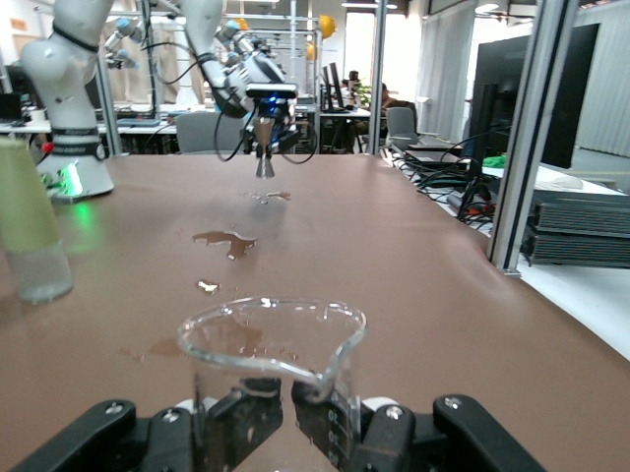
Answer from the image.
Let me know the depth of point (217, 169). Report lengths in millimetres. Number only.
1470
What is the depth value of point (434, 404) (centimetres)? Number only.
10.4
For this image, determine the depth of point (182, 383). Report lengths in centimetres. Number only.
42.8
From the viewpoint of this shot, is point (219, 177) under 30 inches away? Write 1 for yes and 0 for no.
0
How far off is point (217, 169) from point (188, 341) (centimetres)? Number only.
141.8
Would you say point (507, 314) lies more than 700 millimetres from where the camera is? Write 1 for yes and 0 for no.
0
